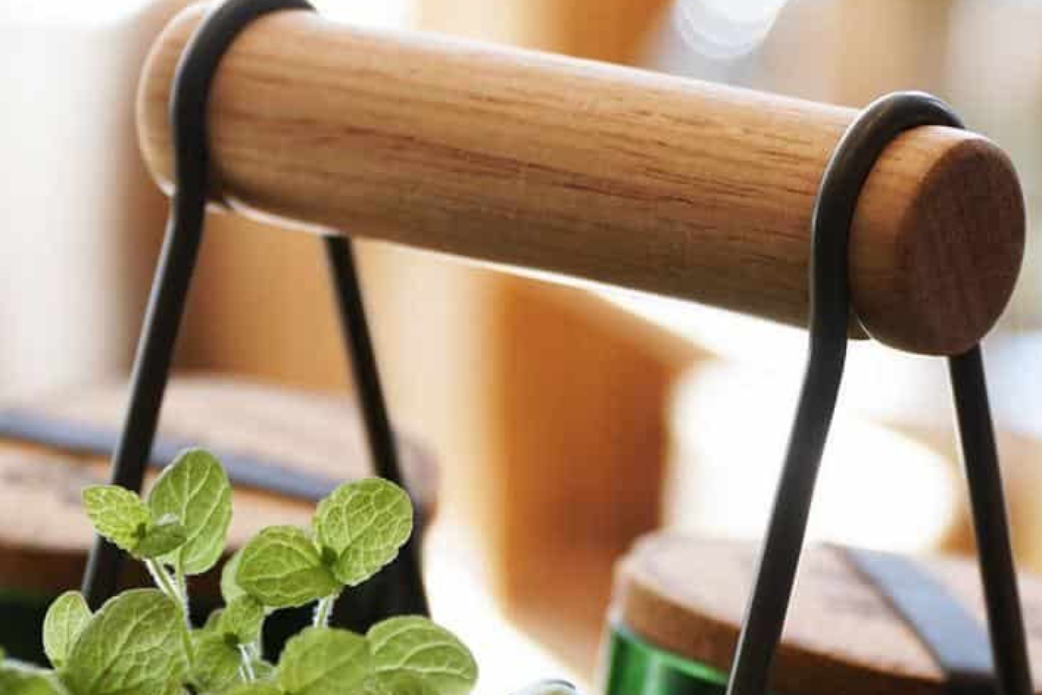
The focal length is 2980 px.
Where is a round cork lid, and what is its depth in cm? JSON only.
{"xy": [892, 658], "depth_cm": 43.1}
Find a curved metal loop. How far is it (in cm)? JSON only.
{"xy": [814, 448], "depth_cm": 33.2}
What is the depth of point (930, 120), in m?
0.33
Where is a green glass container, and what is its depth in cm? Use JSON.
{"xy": [876, 689], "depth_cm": 42.8}
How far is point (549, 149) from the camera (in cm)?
35.1
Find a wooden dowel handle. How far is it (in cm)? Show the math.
Pixel: (590, 170)
Edges: (144, 86), (1019, 253)
Apparent size = sqrt((1019 - 144)^2 + (253 - 86)^2) = 891 px
Physical size: about 10.4 cm
Depth = focal length * physical size / apparent size = 2980 * 10.4 / 891 = 34.8 cm
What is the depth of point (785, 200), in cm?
33.3
